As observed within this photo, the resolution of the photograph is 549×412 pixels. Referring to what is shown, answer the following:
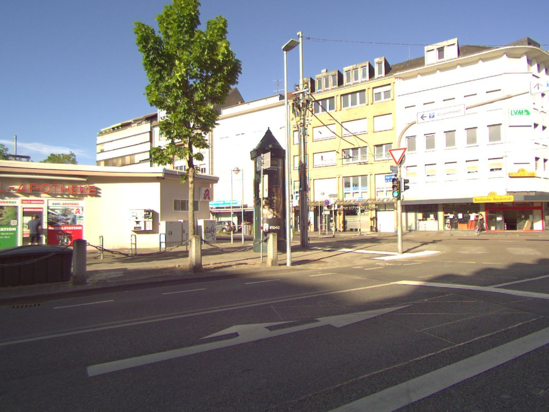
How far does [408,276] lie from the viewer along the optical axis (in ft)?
28.1

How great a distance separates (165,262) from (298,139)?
963 cm

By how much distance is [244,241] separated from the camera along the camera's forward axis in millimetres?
21254

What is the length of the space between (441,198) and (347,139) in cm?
1218

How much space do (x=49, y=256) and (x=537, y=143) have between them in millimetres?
40737

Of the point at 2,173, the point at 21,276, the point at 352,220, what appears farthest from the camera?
the point at 352,220

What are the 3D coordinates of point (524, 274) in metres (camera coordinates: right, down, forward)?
(6.09, 1.62, 8.70)

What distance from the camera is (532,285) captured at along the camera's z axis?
7.49 metres

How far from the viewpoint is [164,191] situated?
18178 mm

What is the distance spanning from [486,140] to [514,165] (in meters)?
3.20

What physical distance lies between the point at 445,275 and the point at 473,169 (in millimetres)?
30058

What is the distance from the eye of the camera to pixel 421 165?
36480 millimetres

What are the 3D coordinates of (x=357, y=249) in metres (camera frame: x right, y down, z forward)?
(3.78, 1.91, 15.83)

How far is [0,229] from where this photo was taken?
48.8 ft

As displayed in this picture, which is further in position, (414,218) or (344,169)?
(344,169)

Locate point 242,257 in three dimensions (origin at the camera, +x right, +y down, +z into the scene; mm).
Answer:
(-1186, 1829, 12598)

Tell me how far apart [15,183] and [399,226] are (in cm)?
2966

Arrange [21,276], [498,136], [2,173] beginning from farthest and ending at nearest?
[498,136] → [2,173] → [21,276]

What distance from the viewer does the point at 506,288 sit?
7.02 m

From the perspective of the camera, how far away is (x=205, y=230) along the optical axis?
2005 centimetres

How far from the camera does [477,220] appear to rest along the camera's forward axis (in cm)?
3307

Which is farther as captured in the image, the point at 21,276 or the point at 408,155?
the point at 408,155

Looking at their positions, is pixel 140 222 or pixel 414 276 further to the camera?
pixel 140 222
